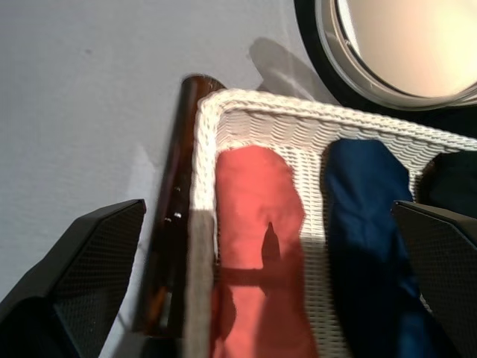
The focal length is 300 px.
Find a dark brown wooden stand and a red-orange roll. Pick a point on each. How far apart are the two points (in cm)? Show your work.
Dark brown wooden stand: pixel (172, 224), depth ≈ 28.8 cm
Red-orange roll: pixel (257, 224), depth ≈ 25.8 cm
Offset in the image plane ≈ 8.1 cm
Depth offset = 28.8 − 25.8 = 3.0 cm
Total distance = √(offset in the image plane² + depth offset²) = √(8.1² + 3.0²) = 8.6 cm
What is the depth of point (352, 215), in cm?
30.7
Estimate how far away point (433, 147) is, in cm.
35.0
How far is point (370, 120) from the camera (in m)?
0.307
